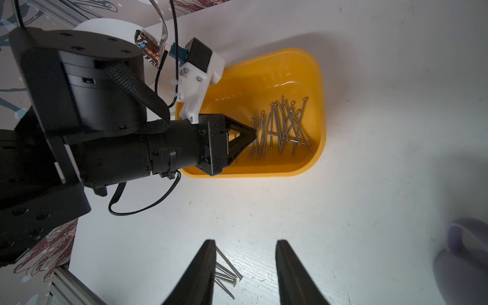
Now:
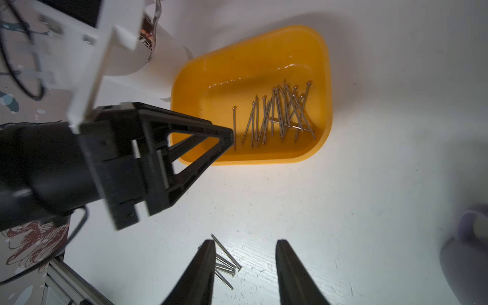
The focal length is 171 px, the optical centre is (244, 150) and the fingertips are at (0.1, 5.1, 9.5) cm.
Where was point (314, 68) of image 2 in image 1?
[309, 85]
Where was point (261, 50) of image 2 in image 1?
[260, 70]
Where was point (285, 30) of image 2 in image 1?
[282, 53]
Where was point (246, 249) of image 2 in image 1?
[247, 259]
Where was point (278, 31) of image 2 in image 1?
[275, 54]
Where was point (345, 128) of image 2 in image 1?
[340, 142]
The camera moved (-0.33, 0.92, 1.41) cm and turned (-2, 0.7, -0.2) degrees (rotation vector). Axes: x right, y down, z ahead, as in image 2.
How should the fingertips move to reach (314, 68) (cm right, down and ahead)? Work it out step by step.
Same point in image 1: (309, 85)
Lens distortion: small, but non-square pixels can throw off triangulation
Depth ≈ 25.5 cm
Right of the camera ≈ 10.5 cm
Down from the camera ≈ -11.4 cm
From the fingertips = (right, down, depth) - fingertips = (10.5, -11.4, 25.5) - (0.1, 5.1, 9.5) = (10.4, -16.5, 16.0) cm
If I closed now, would that point be between the fingertips? no
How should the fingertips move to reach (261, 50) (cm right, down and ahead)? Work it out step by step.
Same point in image 1: (260, 70)
Lens distortion: small, but non-square pixels can throw off triangulation
Depth ≈ 25.3 cm
Right of the camera ≈ 2.5 cm
Down from the camera ≈ -13.8 cm
From the fingertips = (right, down, depth) - fingertips = (2.5, -13.8, 25.3) - (0.1, 5.1, 9.5) = (2.4, -18.9, 15.8) cm
If I closed now, would that point be between the fingertips? no
